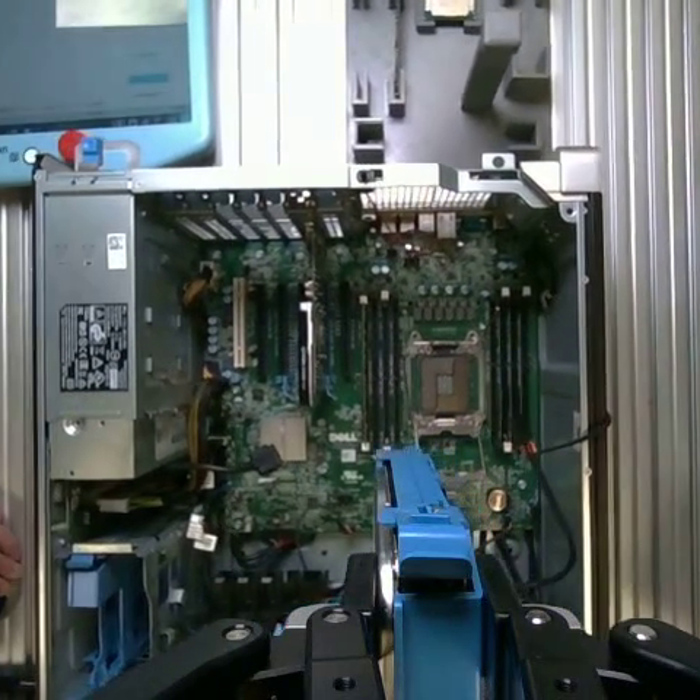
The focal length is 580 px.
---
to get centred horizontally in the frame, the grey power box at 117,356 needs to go right.
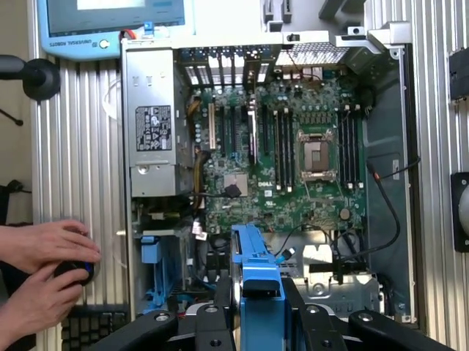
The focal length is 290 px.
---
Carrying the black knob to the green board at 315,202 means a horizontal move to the right in the frame.
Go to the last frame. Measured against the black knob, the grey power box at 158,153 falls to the right in the image.
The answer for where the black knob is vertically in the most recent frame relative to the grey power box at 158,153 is down.
